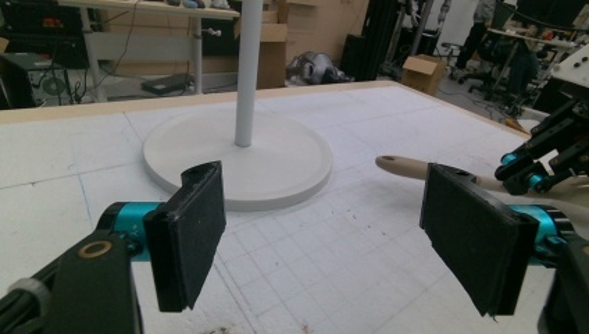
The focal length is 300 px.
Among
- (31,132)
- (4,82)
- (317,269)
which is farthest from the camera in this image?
(4,82)

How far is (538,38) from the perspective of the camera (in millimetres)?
3099

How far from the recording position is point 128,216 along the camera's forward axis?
0.08 meters

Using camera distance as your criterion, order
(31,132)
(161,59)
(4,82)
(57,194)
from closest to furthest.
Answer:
(57,194), (31,132), (4,82), (161,59)

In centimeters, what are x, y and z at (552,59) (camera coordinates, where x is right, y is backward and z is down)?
(289.0, -336.2, -121.0)

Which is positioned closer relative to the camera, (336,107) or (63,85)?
(336,107)

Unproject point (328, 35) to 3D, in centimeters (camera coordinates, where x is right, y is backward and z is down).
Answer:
(35.4, -316.1, -138.0)

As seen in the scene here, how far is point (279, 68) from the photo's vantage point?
7.725ft

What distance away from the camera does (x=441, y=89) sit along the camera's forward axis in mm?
3424

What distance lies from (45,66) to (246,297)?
1684 millimetres

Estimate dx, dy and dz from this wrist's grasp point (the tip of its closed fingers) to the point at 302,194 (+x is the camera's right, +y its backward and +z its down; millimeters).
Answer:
(-3, -178, 19)

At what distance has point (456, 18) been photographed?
3540 mm

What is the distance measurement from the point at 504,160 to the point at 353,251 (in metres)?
0.22

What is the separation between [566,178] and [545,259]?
1.025ft

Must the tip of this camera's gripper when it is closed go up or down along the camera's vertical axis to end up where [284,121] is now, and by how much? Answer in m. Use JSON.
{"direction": "up", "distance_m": 0.071}

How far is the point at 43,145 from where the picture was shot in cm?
31.2

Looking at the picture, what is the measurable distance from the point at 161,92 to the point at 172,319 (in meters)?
2.25

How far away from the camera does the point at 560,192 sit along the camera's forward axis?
0.33 m

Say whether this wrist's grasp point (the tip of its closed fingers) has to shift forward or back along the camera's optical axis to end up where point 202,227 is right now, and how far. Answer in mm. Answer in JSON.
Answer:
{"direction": "back", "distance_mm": 32}

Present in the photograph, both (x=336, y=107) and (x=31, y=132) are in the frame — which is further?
(x=336, y=107)

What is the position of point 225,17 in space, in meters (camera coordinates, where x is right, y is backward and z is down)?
(-0.349, -1.514, -0.753)

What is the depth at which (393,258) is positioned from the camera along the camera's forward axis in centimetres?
24.8

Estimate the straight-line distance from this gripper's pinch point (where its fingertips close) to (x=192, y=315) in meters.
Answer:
0.13

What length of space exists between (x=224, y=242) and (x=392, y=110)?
1.450 ft

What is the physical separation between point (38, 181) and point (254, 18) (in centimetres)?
24.3

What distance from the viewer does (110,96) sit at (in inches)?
79.44
